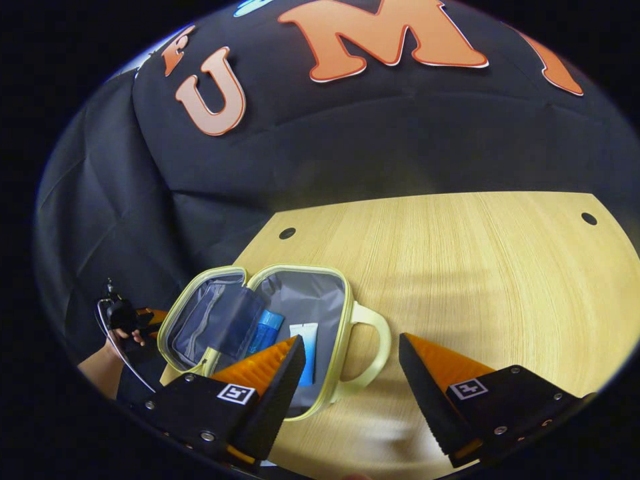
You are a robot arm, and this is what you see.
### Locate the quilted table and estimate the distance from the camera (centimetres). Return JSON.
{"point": null, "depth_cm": null}

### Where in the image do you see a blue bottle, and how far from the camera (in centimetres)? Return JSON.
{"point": [267, 327], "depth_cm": 34.3}

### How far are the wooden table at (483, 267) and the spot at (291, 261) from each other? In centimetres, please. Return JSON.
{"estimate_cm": 41.8}

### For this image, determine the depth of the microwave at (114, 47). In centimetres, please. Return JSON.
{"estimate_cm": null}

